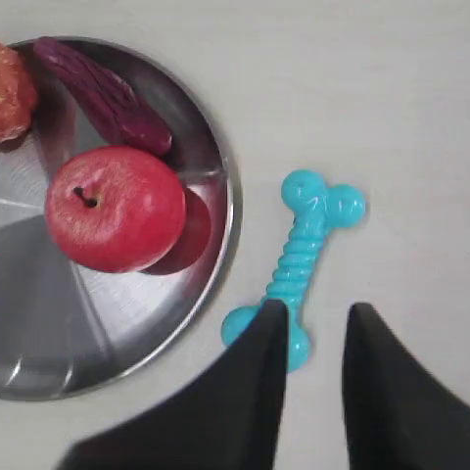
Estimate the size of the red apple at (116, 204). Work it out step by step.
True size ≈ 7.8 cm
Edges: (116, 146), (116, 272)
Size in pixels = 272 - 146 = 126 px
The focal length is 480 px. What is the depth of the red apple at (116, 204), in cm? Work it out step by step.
Distance = focal length × true size / size in pixels = 480 × 7.8 / 126 = 29.7 cm
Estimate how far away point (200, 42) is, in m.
0.379
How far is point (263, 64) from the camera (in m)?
0.373
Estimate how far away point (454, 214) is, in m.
0.345
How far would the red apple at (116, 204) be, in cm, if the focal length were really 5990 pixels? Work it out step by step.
Distance = focal length × true size / size in pixels = 5990 × 7.8 / 126 = 370.8 cm
